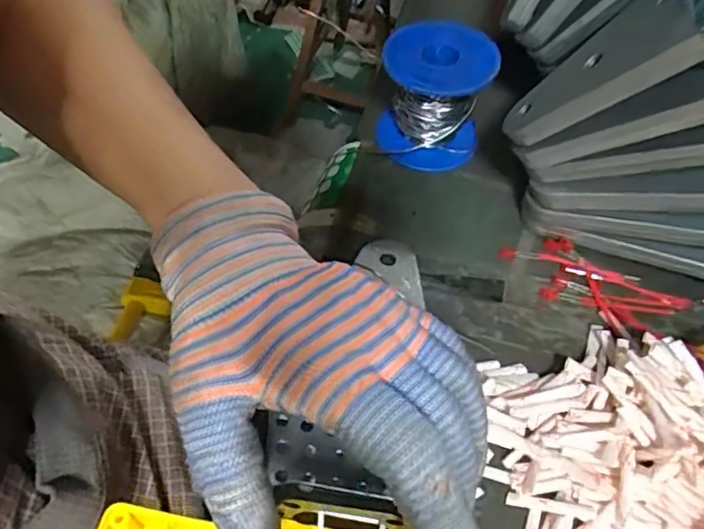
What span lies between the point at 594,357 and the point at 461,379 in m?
0.094

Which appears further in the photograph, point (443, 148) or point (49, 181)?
point (49, 181)

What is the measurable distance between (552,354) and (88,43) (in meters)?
0.270

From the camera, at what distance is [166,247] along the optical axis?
22.2cm

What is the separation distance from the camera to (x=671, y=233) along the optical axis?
281 millimetres

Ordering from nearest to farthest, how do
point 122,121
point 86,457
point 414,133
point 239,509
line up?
point 239,509, point 122,121, point 86,457, point 414,133

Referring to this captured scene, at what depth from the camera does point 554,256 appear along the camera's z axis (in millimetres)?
312

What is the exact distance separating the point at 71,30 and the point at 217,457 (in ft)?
0.706

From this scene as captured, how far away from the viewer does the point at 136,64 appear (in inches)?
11.03

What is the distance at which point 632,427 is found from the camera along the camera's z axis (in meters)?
0.242

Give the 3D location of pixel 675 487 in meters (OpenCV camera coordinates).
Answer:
(0.127, 0.088, 0.227)

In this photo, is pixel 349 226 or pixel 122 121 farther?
pixel 349 226

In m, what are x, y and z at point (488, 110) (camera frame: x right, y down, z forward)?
(0.092, -0.104, 0.382)

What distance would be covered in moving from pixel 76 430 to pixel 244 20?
158.7cm

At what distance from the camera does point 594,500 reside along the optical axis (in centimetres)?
23.3

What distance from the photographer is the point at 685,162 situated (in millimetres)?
251

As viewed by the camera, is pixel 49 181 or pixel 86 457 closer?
pixel 86 457

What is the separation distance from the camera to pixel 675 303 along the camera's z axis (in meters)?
0.298

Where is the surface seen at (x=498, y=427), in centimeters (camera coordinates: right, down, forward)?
(6.3, 7.0, 24.7)

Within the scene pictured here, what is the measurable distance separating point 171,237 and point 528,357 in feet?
0.565

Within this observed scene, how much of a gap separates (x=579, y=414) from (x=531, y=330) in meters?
0.050

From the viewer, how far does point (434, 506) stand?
17.3cm

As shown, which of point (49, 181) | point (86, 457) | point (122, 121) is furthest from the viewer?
point (49, 181)
